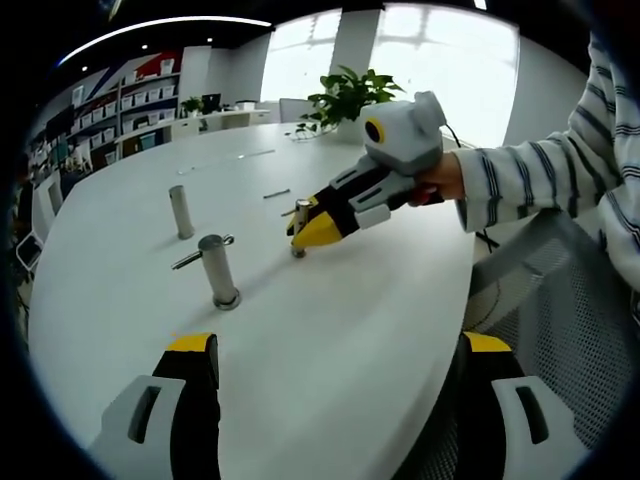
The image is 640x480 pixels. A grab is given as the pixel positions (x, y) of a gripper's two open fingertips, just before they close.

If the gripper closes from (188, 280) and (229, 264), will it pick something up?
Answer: No

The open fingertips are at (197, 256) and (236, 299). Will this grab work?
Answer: Yes

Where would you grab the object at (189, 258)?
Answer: [[162, 290], [260, 261]]

